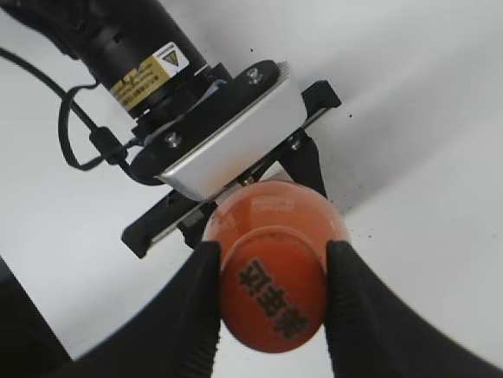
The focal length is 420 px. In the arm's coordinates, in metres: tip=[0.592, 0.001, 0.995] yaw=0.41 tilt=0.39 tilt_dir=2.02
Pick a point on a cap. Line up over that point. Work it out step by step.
Cap: pixel (274, 305)
Where the gripper would land: (274, 274)
Error right in the picture ~ 0.000 m
Error up in the picture ~ -0.003 m
Picture right, in the arm's axes = (cos(yaw), sin(yaw)) = (cos(0.41), sin(0.41)) = (0.917, 0.399)
Picture up, in the arm's axes = (-sin(yaw), cos(yaw)) = (-0.399, 0.917)
Move = error right * picture right + error up * picture up = 0.000 * (0.917, 0.399) + (-0.003) * (-0.399, 0.917) = (0.001, -0.003) m
Target = tip + move = (0.592, 0.001) + (0.001, -0.003) = (0.593, -0.002) m
Length of the move = sqrt(0.001**2 + (-0.003)**2) = 0.003 m
Already lined up (within 0.02 m)? 0.003 < 0.02, so yes
